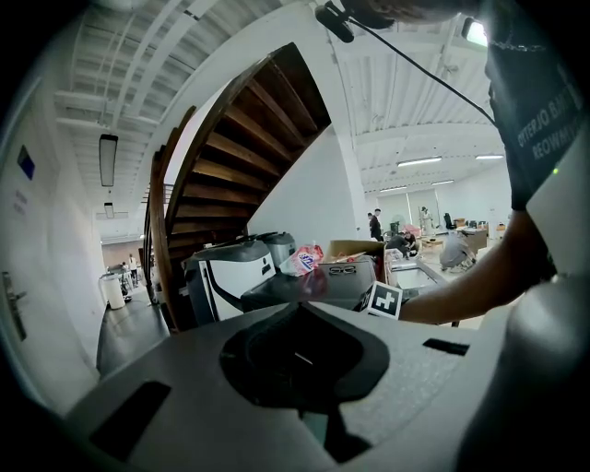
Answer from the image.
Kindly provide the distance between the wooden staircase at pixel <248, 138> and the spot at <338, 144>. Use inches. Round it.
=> About 48 inches
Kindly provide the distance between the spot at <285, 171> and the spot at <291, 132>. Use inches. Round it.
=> About 24 inches
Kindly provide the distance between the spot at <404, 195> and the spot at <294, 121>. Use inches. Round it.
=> About 222 inches
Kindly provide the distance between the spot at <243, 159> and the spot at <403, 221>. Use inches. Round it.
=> About 246 inches
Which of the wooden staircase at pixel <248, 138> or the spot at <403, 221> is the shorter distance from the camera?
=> The wooden staircase at pixel <248, 138>
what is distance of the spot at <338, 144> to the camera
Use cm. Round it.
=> About 169 centimeters
